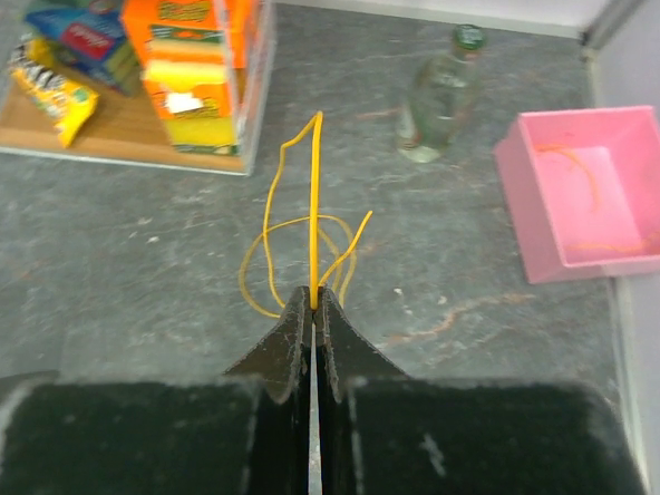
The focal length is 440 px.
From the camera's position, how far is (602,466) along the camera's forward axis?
0.100 ft

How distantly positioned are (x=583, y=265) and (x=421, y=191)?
0.181 metres

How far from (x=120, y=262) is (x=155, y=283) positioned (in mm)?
45

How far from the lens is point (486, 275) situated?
1.562ft

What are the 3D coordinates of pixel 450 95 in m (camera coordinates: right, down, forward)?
(0.113, -0.143, 0.409)

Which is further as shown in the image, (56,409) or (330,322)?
(330,322)

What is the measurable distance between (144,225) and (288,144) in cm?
18.6

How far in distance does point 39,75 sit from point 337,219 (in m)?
0.359

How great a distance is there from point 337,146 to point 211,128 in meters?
0.150

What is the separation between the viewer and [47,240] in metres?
0.453

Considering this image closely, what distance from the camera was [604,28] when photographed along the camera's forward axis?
1.936 feet

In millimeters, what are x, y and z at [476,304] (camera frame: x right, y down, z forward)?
(155, 61, 465)

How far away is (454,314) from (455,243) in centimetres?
8.0

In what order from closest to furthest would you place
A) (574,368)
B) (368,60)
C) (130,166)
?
(574,368) < (130,166) < (368,60)

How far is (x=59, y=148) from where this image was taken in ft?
1.565

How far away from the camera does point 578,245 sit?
0.490 metres

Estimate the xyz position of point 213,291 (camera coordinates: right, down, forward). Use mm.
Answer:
(-121, 46, 449)

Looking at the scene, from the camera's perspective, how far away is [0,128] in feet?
1.566

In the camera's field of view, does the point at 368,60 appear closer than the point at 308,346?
No

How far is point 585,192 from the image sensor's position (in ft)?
1.683

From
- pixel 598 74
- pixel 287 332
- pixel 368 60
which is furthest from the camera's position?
pixel 598 74

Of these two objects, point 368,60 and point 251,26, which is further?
point 368,60

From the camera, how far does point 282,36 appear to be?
0.560 meters
